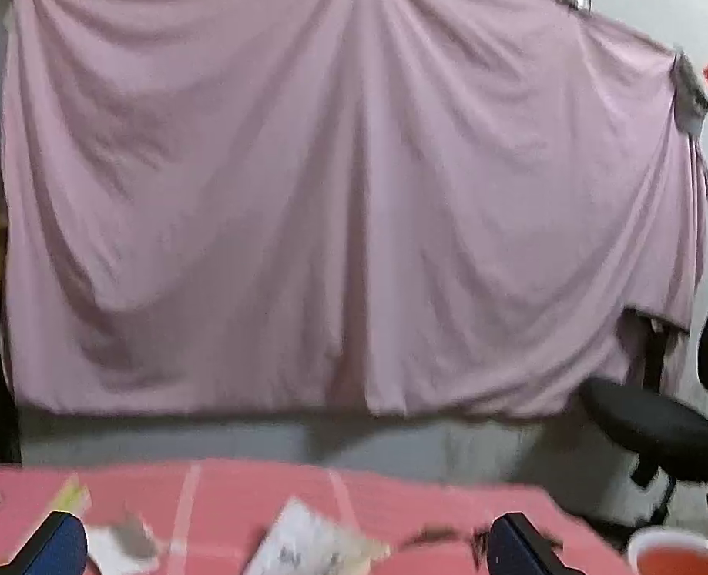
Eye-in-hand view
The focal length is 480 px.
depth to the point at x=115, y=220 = 91.9 cm
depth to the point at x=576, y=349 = 113.4 cm
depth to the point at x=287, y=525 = 24.1 cm
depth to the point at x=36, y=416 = 94.3 cm
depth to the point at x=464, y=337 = 107.8 cm
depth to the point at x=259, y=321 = 99.8 cm
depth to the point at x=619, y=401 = 93.3 cm
